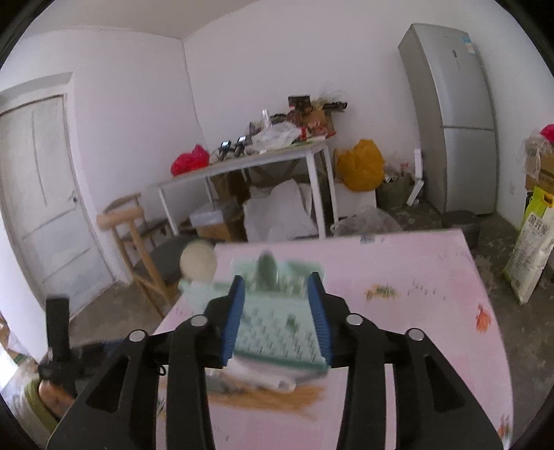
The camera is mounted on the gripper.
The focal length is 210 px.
### From where the camera is, is point <263, 165> the more distant one compared to point <339, 120>?
Yes.

### How much distance separates the camera from point <343, 132>, in metres? Roughly is fine.
1.9

### Where along the depth axis is point <324, 392>, counting from the camera, in metres? Roughly is fine.
0.2

### Can you tell if point <145, 140> is closer to the camera than point <171, 310>?
No.

### Compute the depth of point <273, 96> in camera coordinates. In metres, please. Roughly is fine.
1.9

